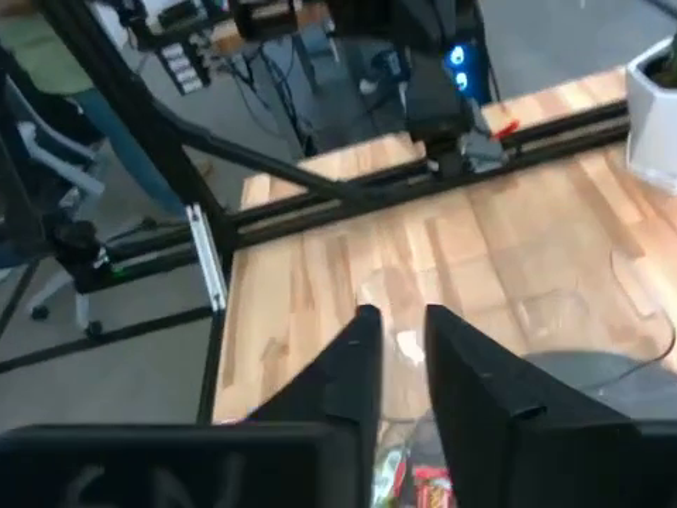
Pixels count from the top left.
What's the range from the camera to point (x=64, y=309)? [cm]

217.8 cm.

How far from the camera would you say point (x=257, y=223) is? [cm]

76.1 cm.

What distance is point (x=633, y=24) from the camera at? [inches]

88.3 in.

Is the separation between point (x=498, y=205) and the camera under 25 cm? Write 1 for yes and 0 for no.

0

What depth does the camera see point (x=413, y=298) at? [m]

0.576 m.

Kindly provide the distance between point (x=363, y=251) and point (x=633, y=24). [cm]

248.1 cm.

